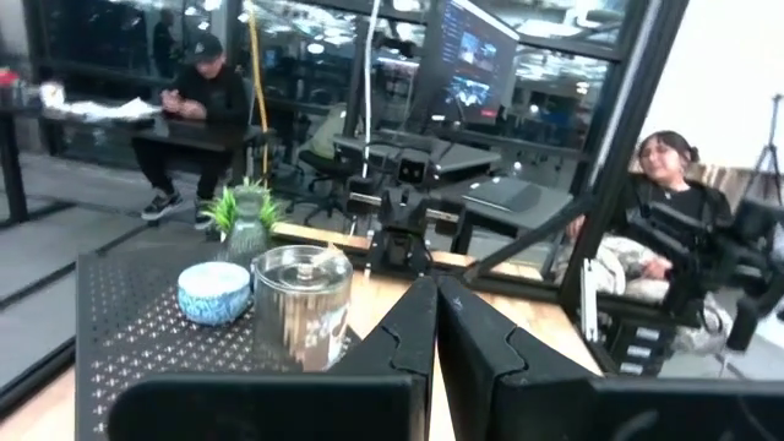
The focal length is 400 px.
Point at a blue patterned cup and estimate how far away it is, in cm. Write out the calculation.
Pixel: (213, 283)
Edge pixels: (214, 262), (214, 325)
Apparent size = 325 - 262 = 63 px
Real size ≈ 6.2 cm
Distance from the camera = focal length × real size / apparent size = 400 × 6.2 / 63 = 39.4 cm
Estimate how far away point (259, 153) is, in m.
2.86
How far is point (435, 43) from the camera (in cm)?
125.5
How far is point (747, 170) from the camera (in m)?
3.16
